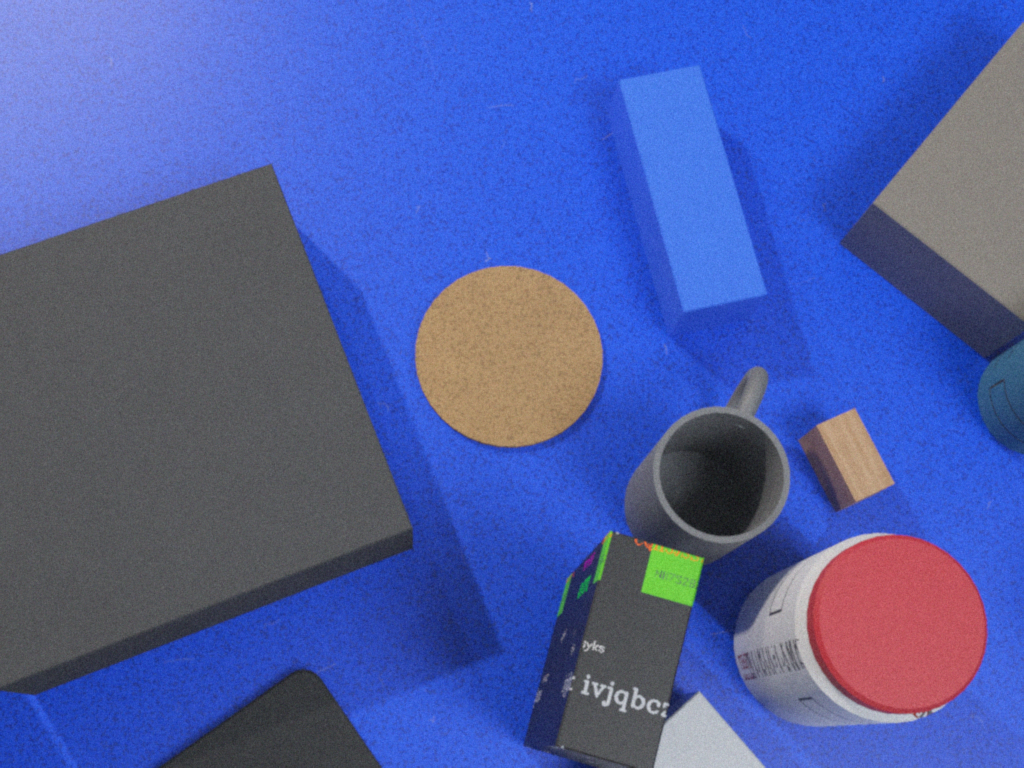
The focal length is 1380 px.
Along the viewing direction, how far away is the spot at (86, 277), in centimetres? Roughly is fine.
68 cm
What's the distance from my viewpoint to the spot at (761, 517), in centimetres? Roughly is fine.
67 cm
What's the depth of the block at pixel (685, 201) in this frame, in centimetres? Roughly is fine.
73 cm
please estimate depth for the jar at pixel (862, 634)
Answer in centimetres. Roughly is fine.
58 cm
Relative to the camera, is the box at pixel (615, 654) nearer than the coaster at pixel (508, 356)?
yes
Is the spot at (24, 379) nearer than 30 cm to the camera or not?
no
